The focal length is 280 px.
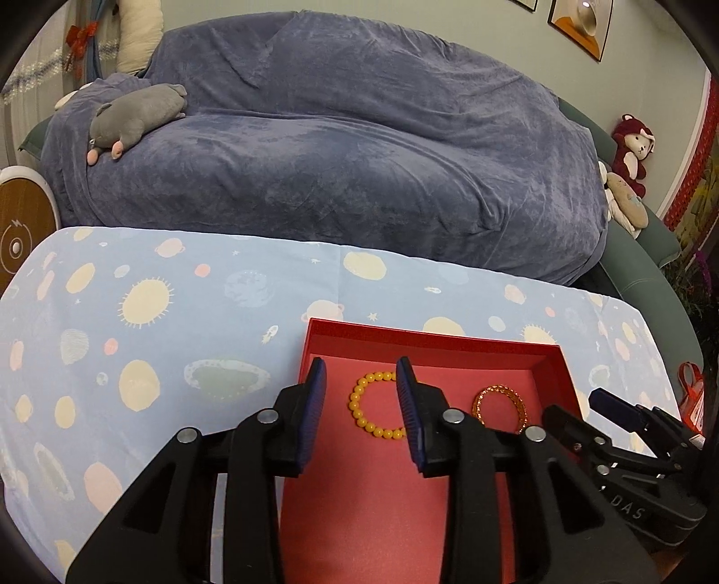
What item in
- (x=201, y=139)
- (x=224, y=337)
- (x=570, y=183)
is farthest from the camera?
(x=570, y=183)

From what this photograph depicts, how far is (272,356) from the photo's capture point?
218mm

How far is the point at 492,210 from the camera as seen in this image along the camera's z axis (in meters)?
0.72

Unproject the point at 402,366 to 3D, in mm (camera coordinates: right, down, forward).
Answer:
(18, 31, 111)

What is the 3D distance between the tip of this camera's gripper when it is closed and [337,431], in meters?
0.09

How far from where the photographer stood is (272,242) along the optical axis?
31.3 cm

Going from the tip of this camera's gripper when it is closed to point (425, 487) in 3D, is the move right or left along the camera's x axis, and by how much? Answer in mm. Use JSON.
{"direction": "right", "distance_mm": 49}

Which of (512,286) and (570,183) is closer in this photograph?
(512,286)

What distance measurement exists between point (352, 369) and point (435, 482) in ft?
0.38

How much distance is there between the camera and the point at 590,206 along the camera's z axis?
32.72 inches

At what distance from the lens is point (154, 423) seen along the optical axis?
15.2 cm

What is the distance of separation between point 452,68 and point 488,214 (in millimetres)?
749

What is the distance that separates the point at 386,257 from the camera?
333mm

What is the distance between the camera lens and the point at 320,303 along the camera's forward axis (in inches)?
10.48

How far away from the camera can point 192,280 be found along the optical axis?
252 mm

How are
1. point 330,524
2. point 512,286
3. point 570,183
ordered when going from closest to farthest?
point 330,524 → point 512,286 → point 570,183

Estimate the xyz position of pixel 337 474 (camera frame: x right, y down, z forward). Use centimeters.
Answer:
(-1.6, 12.7, 16.3)

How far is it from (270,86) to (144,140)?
512mm

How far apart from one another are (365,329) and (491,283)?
22.7cm

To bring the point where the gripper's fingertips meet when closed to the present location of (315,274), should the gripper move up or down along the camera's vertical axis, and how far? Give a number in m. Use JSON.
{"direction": "up", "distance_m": 0.053}

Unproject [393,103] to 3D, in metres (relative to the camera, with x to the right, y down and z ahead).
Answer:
(0.124, -0.694, 0.846)

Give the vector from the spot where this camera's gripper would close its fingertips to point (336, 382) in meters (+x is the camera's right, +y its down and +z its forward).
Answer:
(-0.019, 0.037, 0.081)

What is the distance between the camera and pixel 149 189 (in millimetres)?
570

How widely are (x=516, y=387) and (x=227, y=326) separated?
283 millimetres

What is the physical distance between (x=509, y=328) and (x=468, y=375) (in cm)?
9.9

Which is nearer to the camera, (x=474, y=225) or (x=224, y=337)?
(x=224, y=337)

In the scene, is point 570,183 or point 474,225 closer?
point 474,225
